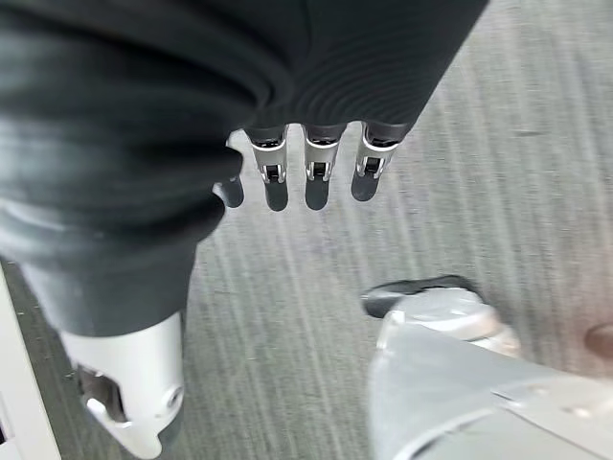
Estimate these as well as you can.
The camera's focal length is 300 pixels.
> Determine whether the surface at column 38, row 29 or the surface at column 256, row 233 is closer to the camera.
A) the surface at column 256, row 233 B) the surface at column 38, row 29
B)
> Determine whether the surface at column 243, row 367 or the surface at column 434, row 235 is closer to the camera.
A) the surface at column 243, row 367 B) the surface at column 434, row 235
B)
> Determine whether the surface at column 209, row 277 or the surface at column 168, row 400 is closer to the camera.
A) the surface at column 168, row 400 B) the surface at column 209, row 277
A)
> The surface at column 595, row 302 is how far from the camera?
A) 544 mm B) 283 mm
A)
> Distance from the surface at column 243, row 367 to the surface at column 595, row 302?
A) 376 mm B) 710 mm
B)
